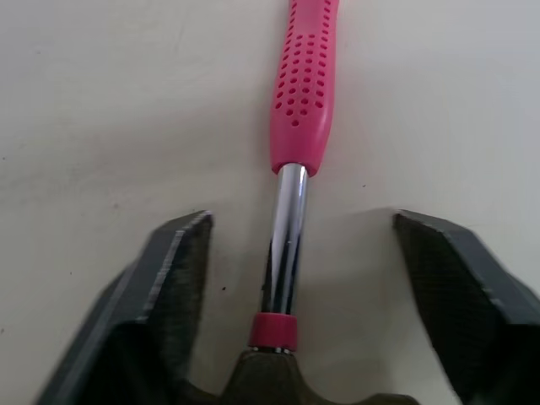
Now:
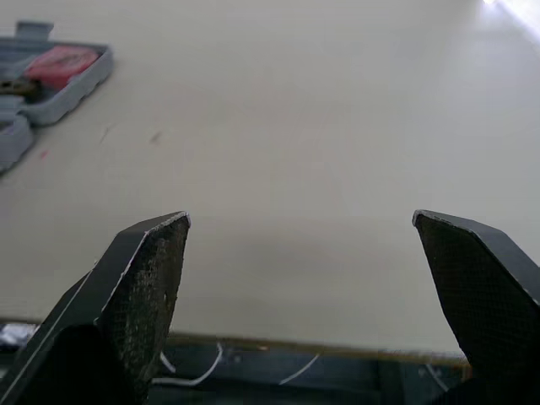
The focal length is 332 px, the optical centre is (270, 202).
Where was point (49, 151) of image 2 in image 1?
out of view
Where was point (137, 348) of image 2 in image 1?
on the gripper
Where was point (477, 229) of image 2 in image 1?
on the gripper
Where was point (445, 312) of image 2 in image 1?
on the gripper
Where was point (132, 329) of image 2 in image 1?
on the gripper
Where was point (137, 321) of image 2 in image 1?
on the gripper
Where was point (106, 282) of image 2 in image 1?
on the gripper
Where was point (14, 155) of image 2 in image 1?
out of view
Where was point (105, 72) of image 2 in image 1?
out of view
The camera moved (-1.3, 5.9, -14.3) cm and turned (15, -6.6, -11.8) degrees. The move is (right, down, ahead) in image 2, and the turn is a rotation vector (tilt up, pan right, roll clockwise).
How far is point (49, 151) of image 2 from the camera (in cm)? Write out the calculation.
Same point in image 1: out of view, so can't triangulate
Depth ≈ 26.0 cm
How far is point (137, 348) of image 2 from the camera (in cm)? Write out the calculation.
Same point in image 1: it moves with the camera, so can't triangulate
Depth ≈ 6.5 cm
